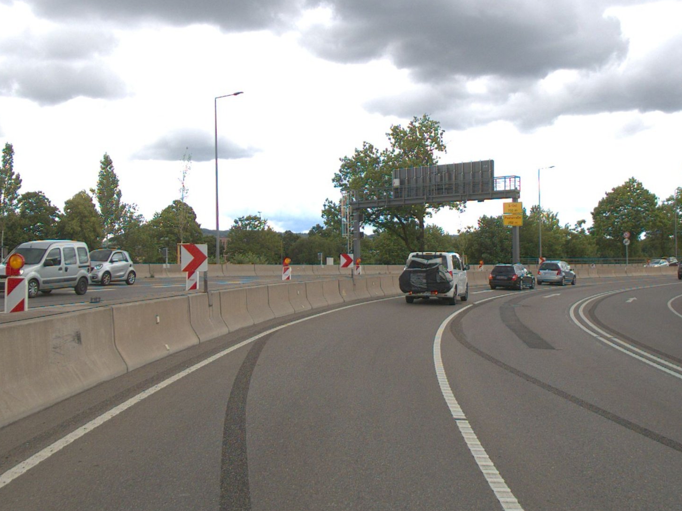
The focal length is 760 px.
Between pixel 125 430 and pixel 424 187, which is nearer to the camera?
pixel 125 430

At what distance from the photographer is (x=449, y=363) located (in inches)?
473

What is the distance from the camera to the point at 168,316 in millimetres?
12033

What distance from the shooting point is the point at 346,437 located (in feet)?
22.3

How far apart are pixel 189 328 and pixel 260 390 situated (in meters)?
4.50

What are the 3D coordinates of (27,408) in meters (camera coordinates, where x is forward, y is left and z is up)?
(7.01, 2.91, -1.36)

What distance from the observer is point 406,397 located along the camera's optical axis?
8842 mm

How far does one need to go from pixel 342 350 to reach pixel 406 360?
1456 mm

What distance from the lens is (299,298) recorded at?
2238 centimetres

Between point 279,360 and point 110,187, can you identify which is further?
point 110,187

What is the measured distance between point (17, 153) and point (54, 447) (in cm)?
3519

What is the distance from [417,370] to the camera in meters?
11.0

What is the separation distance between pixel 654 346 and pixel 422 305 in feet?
37.2

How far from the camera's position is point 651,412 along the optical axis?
8.44m

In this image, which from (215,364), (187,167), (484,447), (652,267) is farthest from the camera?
(652,267)

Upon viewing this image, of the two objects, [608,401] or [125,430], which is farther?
[608,401]

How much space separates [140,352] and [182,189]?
38521 mm

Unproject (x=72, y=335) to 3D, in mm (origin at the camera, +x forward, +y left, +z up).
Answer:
(8432, 2996, -854)

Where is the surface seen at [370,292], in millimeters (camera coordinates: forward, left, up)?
(31153, -1188, -1451)

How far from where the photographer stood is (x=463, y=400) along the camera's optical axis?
8.75m

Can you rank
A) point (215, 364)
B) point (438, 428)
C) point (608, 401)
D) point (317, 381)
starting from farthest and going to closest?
point (215, 364)
point (317, 381)
point (608, 401)
point (438, 428)

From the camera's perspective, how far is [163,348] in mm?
11348

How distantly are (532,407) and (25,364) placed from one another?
5.31 metres
